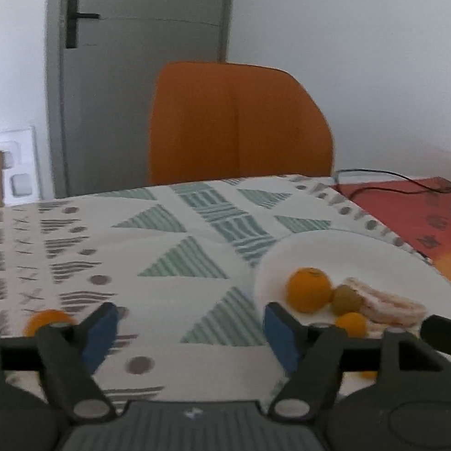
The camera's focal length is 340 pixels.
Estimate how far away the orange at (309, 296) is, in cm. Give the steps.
Physical size ≈ 3.8 cm
Edge pixels: (309, 267), (309, 313)
Size in the image = 313 − 267 = 46 px
Depth = focal length × physical size / size in the image = 340 × 3.8 / 46 = 28.1 cm
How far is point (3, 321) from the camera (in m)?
0.236
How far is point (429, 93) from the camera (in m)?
0.709
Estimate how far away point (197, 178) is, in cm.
69.8
